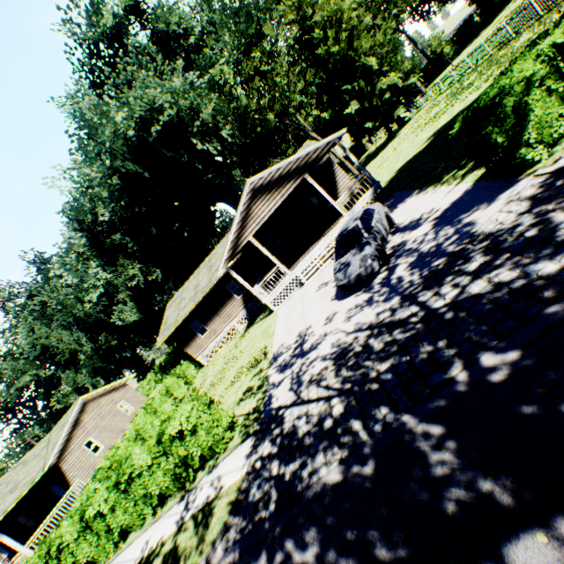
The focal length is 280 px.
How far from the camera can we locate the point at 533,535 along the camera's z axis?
2.71 meters

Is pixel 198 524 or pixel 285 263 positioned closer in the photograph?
pixel 198 524

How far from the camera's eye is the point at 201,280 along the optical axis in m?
25.4

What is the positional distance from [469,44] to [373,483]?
220 feet

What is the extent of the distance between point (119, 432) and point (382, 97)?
4622 cm

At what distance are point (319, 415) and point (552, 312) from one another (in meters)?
4.83

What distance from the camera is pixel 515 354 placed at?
4.07m

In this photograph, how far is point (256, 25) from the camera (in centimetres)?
2928

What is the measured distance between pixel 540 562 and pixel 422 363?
2923mm

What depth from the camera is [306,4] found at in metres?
32.2

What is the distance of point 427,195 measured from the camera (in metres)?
11.7

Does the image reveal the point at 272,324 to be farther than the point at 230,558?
Yes

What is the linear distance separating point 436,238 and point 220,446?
376 inches

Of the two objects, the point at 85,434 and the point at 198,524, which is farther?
the point at 85,434

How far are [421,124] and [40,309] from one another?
68.2 meters

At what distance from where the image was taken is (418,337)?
5.86 meters

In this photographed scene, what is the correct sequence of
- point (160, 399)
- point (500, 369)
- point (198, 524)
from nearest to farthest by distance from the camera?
point (500, 369), point (198, 524), point (160, 399)

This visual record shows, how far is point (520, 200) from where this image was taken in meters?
6.52

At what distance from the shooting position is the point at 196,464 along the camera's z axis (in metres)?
9.49

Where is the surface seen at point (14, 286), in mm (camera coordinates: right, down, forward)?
(-50386, 913, 53125)

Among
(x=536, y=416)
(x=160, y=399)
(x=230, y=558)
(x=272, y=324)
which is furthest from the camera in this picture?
(x=160, y=399)

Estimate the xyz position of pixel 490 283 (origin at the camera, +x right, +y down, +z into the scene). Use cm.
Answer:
(396, 3, 536)

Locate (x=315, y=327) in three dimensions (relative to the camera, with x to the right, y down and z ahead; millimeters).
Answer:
(1308, 1797, 11164)
